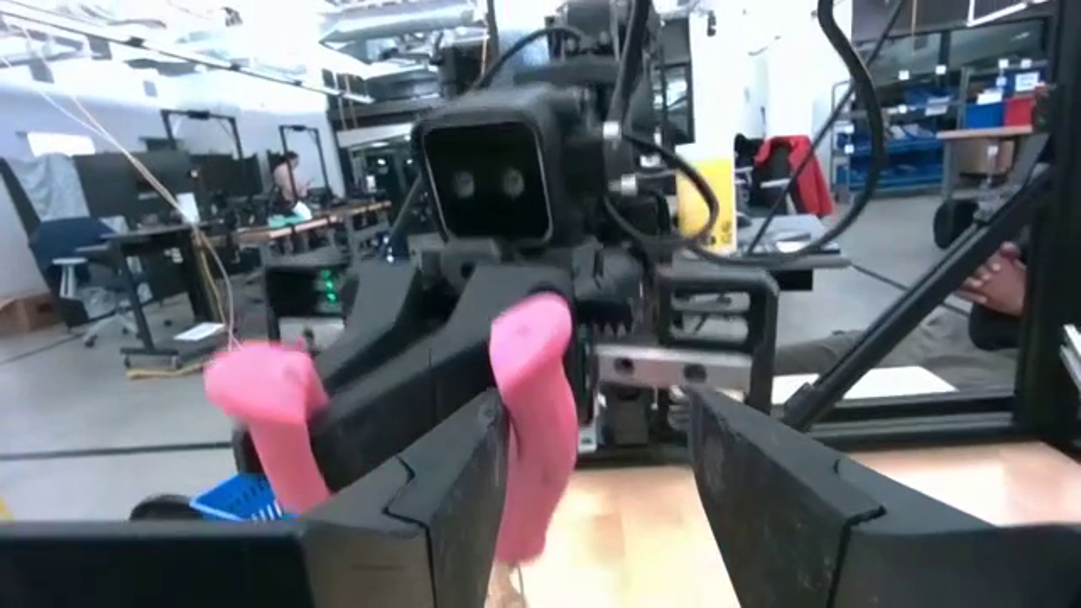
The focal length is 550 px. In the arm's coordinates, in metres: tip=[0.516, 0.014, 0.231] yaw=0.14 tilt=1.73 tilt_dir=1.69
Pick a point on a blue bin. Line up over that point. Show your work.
Blue bin: at (242, 500)
Going straight down, the gripper lands at: (595, 404)
Error right in the image ≈ -0.278 m
Error up in the image ≈ 0.298 m (measured in the arm's xy plane; from this camera angle, the point appears below the landing spot)
Image right, in the arm's axes = (cos(yaw), sin(yaw)) = (cos(0.14), sin(0.14)) = (0.990, 0.140)
Image up, in the arm's axes = (-sin(yaw), cos(yaw)) = (-0.140, 0.990)
Move = error right × image right + error up × image up = -0.278 × (0.990, 0.140) + 0.298 × (-0.140, 0.990) = (-0.317, 0.256) m
Target = tip + move = (0.516, 0.014) + (-0.317, 0.256) = (0.199, 0.270) m
Distance to move = √((-0.317)² + 0.256²) = 0.407 m
Lined up to begin with (within 0.02 m)? 0.407 ≥ 0.02, so no
